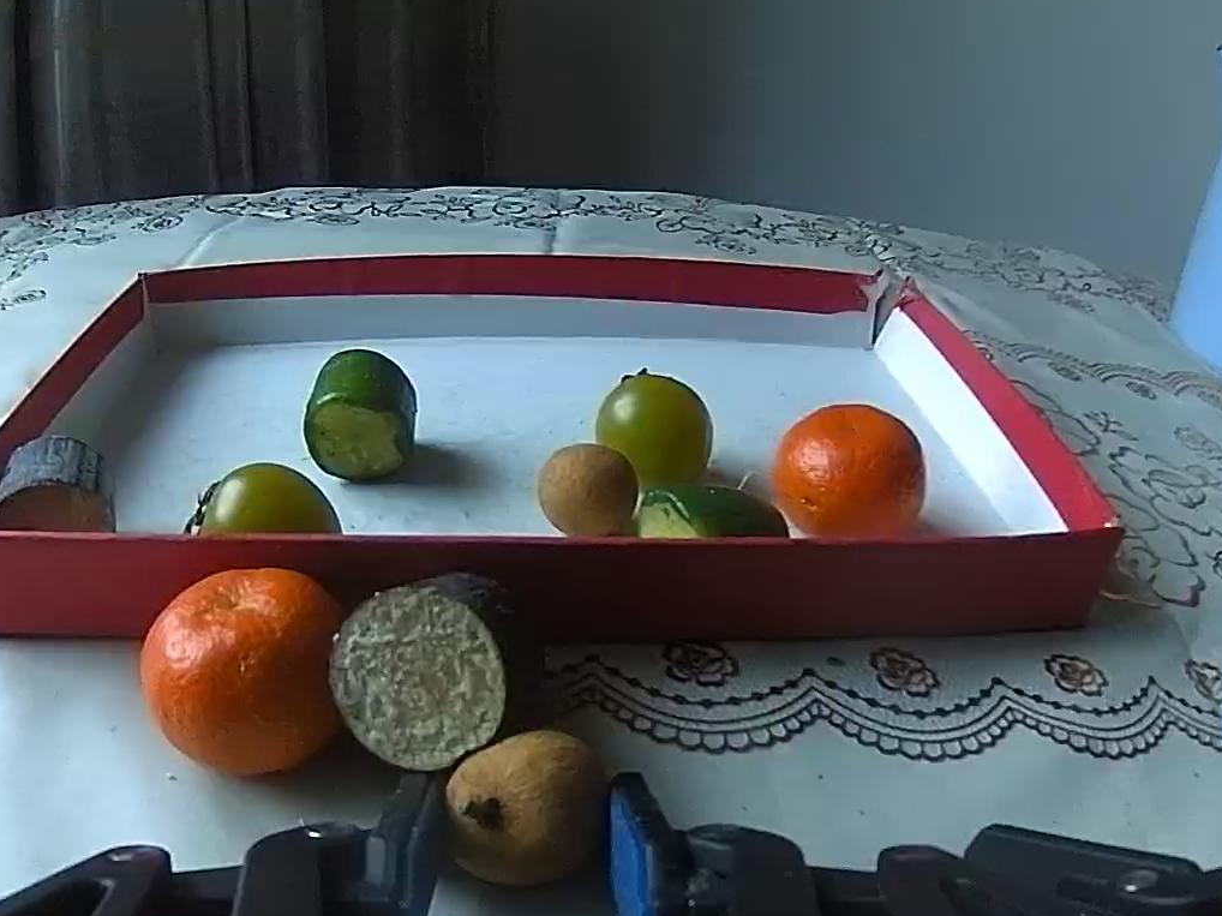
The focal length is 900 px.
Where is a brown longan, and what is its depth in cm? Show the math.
Pixel: (527, 806)
Endpoints: (522, 732), (532, 887)
Size in pixels = √((532 − 522)² + (887 − 732)²) = 155 px
Actual size ≈ 2.7 cm
Depth = focal length × actual size ÷ size in pixels = 900 × 2.7 ÷ 155 = 15.7 cm
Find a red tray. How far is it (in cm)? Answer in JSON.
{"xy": [531, 584], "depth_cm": 19.7}
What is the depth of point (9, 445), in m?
0.230
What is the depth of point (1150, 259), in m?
0.902
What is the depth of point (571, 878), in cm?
16.0
